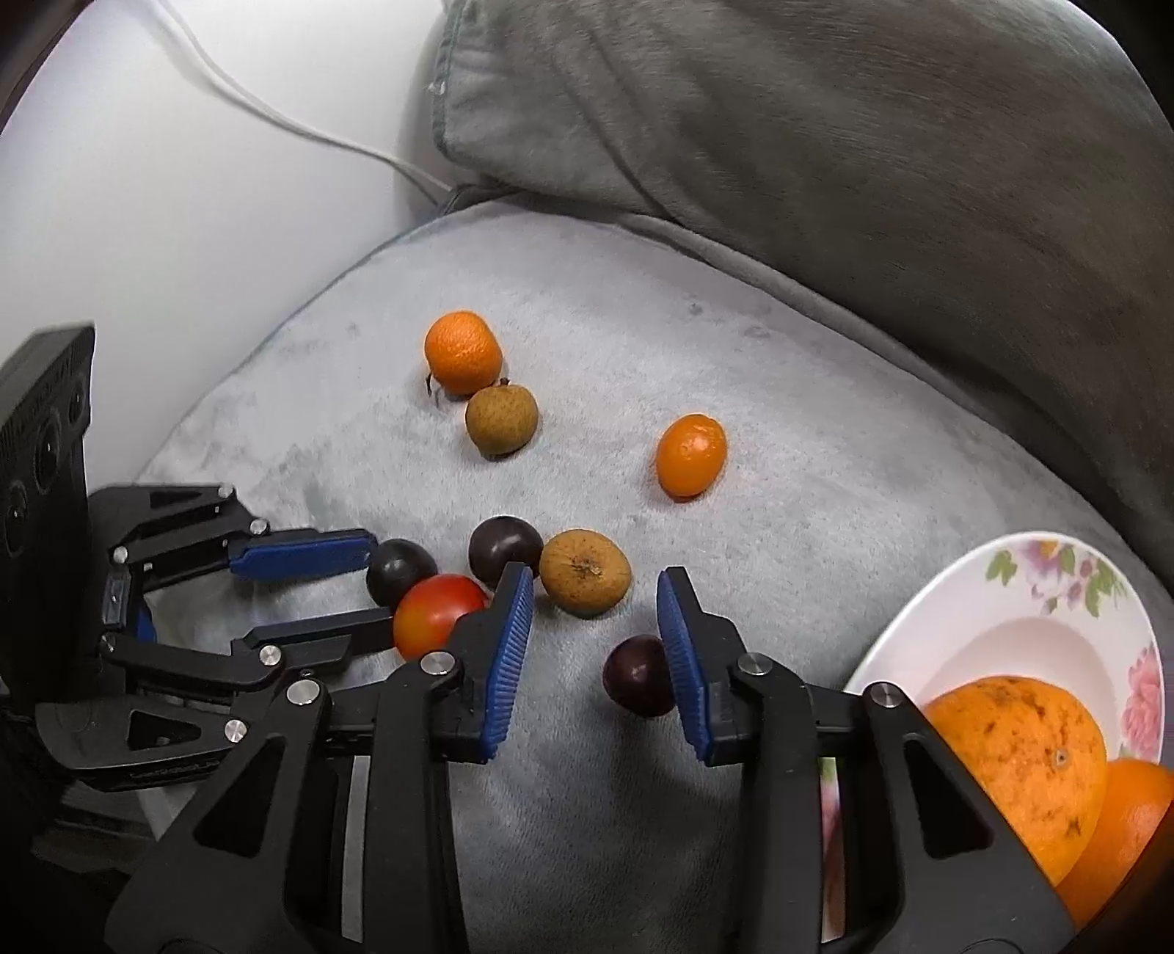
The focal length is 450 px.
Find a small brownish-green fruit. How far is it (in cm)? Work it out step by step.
Pixel: (503, 412)
Edge pixels: (469, 435), (536, 401)
Size in the image = sqrt((536 - 469)**2 + (435 - 401)**2) = 75 px
Physical size ~ 2.9 cm
Depth = focal length * physical size / size in the image = 450 * 2.9 / 75 = 17.4 cm
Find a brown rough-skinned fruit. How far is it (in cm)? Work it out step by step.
Pixel: (585, 571)
Edge pixels: (565, 531), (605, 611)
Size in the image = sqrt((605 - 565)**2 + (611 - 531)**2) = 89 px
Physical size ~ 2.6 cm
Depth = focal length * physical size / size in the image = 450 * 2.6 / 89 = 13.1 cm
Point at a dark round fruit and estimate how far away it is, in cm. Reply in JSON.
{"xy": [637, 684], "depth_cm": 10.9}
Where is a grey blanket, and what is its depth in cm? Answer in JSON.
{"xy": [593, 839], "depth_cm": 9.6}
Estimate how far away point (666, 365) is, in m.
0.190
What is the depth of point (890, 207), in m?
0.130
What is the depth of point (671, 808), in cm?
9.9
